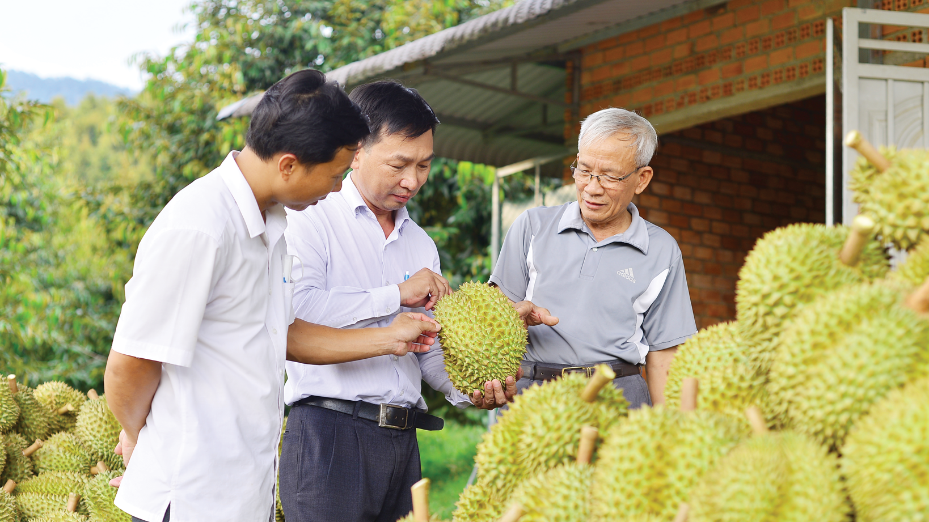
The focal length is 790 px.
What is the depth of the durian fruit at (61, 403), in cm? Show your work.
Endpoints: (33, 396), (86, 396)
Physical size ~ 25.1 cm
Size in the image = 86 - 33 = 53 px
Distance from the camera = focal length * physical size / size in the image = 790 * 25.1 / 53 = 374.1 cm
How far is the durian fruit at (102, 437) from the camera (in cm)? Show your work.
Endpoints: (84, 402), (122, 469)
Physical size ~ 33.7 cm
Size in the image = sqrt((122 - 84)**2 + (469 - 402)**2) = 77 px
Distance from the camera = focal length * physical size / size in the image = 790 * 33.7 / 77 = 345.8 cm
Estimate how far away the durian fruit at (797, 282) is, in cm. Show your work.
Endpoints: (747, 351), (880, 242)
Physical size ~ 29.9 cm
Size in the image = sqrt((880 - 747)**2 + (351 - 242)**2) = 172 px
Distance from the camera = focal length * physical size / size in the image = 790 * 29.9 / 172 = 137.3 cm
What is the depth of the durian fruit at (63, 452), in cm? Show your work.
Endpoints: (34, 461), (94, 461)
Physical size ~ 25.5 cm
Size in the image = 94 - 34 = 60 px
Distance from the camera = focal length * physical size / size in the image = 790 * 25.5 / 60 = 335.8 cm
